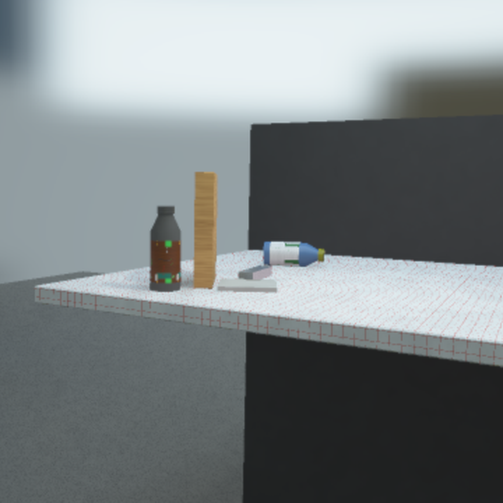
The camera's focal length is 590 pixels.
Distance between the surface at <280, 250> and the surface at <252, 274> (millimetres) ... 262 millimetres
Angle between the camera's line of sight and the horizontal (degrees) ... 6°
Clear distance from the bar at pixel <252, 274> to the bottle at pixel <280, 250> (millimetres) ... 145 millimetres
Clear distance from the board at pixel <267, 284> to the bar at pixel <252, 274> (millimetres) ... 15 millimetres
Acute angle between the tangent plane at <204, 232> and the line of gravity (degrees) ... 0°
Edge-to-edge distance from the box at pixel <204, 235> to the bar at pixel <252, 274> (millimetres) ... 45 millimetres
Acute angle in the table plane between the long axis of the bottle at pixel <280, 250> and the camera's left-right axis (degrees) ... 11°
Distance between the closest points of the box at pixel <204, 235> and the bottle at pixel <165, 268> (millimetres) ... 23 millimetres
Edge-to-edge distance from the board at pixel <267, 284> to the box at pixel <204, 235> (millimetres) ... 10 millimetres
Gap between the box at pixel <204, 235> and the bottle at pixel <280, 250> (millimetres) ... 211 millimetres
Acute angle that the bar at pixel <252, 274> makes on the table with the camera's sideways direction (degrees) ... 69°
